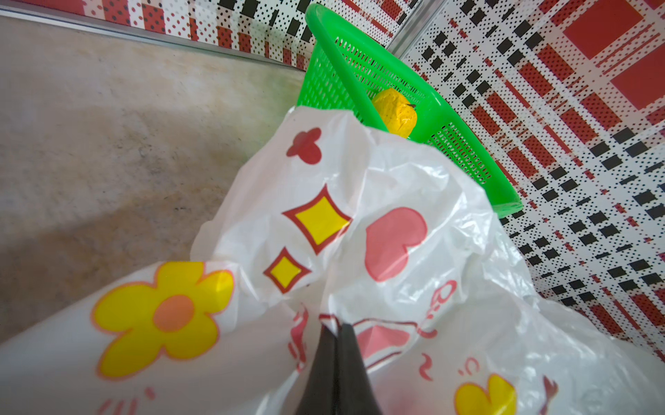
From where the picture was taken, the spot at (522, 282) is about 13 centimetres away.
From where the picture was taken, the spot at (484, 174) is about 43 centimetres away.
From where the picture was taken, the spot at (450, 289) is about 11 centimetres away.
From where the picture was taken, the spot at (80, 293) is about 11 centimetres away.
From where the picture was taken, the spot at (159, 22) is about 25 centimetres away.
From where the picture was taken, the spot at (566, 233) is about 50 centimetres away.
